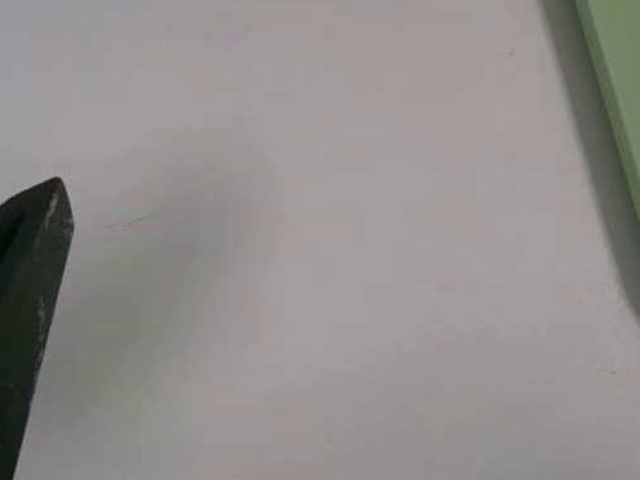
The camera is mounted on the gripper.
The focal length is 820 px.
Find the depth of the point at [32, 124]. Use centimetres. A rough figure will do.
24 cm
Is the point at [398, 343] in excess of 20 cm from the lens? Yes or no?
yes
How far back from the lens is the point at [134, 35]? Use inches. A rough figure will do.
10 in
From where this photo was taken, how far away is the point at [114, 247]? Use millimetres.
240 mm
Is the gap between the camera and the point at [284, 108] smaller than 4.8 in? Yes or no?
no
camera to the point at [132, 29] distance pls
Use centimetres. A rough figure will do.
25 cm
